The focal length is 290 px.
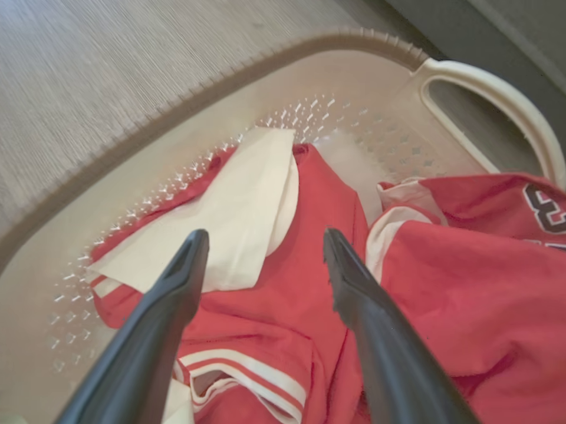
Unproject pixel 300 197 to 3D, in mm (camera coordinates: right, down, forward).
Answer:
(11, -10, 189)

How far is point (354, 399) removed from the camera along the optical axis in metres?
0.18

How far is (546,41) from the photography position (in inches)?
8.99

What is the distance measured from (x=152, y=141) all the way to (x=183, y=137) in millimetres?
18

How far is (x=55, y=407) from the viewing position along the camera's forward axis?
13.8 centimetres

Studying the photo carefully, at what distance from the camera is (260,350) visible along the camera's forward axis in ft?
0.54

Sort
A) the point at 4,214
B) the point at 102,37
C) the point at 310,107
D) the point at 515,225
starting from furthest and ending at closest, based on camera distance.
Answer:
1. the point at 102,37
2. the point at 4,214
3. the point at 310,107
4. the point at 515,225

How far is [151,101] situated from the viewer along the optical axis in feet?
1.02

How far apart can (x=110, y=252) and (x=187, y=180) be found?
6.4 cm

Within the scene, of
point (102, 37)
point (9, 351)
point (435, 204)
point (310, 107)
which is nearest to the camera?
point (9, 351)

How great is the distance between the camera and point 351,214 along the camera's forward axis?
0.20m

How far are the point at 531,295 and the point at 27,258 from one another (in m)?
0.23

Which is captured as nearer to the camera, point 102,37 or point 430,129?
point 430,129

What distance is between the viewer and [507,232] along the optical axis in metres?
0.17

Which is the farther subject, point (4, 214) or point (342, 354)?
point (4, 214)

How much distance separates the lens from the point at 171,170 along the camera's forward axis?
17.1cm

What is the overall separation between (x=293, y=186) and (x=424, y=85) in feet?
0.34

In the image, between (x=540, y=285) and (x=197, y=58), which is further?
(x=197, y=58)

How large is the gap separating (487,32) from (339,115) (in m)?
0.17

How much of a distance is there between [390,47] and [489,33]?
6.61 inches

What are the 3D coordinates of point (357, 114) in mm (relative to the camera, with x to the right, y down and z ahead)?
(57, -76, 224)

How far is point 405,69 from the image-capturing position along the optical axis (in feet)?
0.58

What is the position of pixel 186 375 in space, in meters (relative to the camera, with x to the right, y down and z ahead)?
(-0.059, 0.100, 0.176)
